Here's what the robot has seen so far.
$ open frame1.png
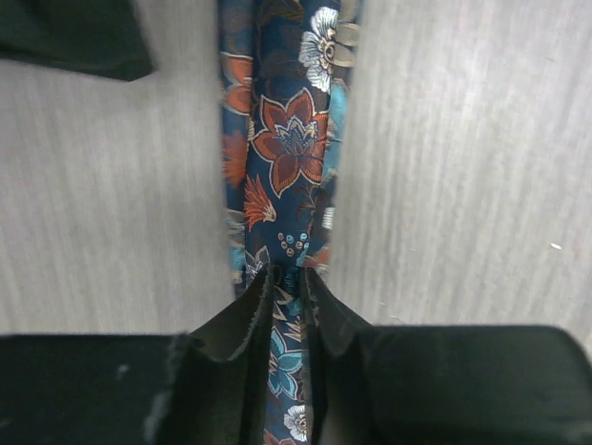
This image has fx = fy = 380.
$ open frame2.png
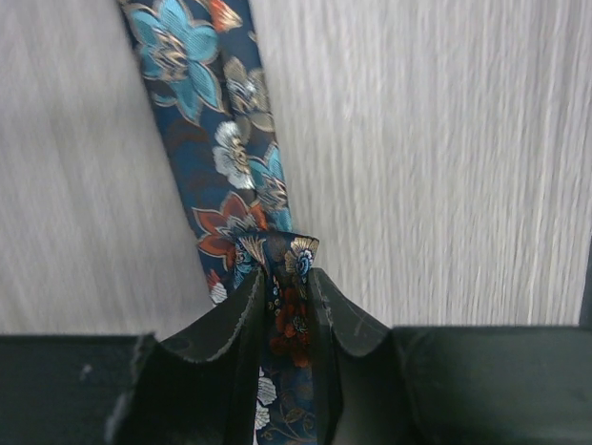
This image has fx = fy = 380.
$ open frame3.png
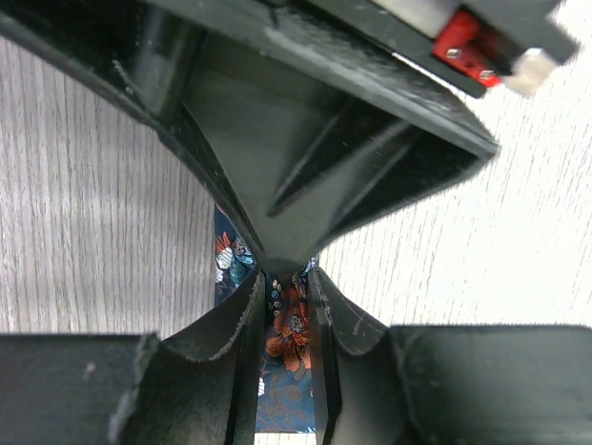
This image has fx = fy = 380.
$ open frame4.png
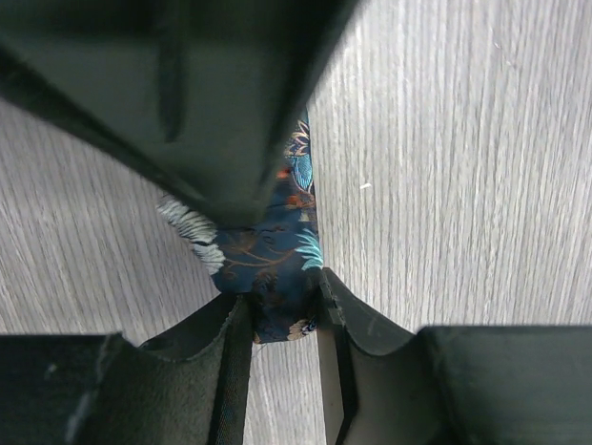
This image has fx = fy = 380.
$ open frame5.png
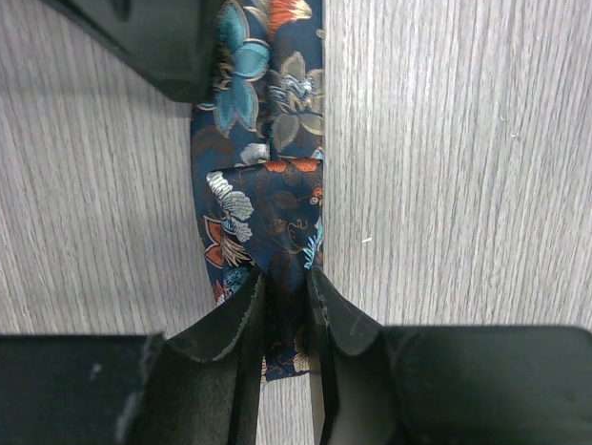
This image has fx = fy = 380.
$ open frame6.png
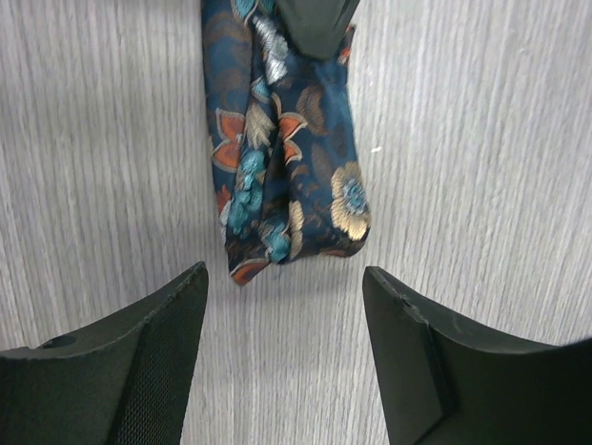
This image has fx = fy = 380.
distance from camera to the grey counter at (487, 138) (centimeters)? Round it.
About 16 cm.

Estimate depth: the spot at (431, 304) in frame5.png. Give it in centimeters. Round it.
The spot at (431, 304) in frame5.png sits about 17 cm away.

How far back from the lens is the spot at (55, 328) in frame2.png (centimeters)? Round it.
It's about 16 cm away.

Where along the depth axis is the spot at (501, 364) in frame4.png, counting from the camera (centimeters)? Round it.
It's about 3 cm away.

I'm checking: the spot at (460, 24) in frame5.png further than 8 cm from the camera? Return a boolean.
True

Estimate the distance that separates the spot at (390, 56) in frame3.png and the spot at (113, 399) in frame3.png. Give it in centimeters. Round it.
~6 cm

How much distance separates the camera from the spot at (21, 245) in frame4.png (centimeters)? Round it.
Maybe 15 cm.

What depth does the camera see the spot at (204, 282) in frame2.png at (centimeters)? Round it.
Looks like 16 cm.

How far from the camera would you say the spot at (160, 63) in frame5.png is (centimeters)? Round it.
I'd estimate 11 cm.

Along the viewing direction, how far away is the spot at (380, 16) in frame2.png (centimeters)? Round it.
Approximately 14 cm.

